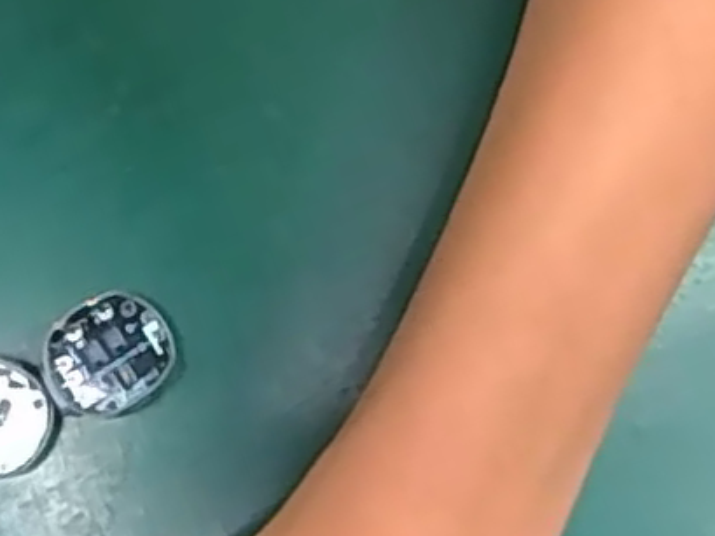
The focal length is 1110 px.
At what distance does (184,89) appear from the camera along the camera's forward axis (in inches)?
10.23

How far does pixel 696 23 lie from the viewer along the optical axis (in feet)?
0.704

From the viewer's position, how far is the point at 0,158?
0.255 metres

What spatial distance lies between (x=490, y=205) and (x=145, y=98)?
3.57 inches

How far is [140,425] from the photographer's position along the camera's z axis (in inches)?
9.92

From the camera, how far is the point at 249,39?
10.29 inches

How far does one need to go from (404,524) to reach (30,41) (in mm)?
145

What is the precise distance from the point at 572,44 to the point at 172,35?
0.097 meters

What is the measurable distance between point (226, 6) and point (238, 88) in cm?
2.1

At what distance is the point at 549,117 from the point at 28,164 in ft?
0.399

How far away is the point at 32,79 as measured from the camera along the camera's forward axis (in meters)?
0.259

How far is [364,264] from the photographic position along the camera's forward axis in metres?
0.256

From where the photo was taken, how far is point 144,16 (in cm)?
26.2

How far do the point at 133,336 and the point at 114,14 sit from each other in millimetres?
79

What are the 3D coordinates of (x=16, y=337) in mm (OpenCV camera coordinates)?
(-79, 16, 252)

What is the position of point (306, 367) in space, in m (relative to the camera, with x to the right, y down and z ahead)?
(-0.012, 0.022, 0.254)

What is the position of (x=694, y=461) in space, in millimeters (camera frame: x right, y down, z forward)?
(73, 42, 254)

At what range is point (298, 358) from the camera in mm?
255
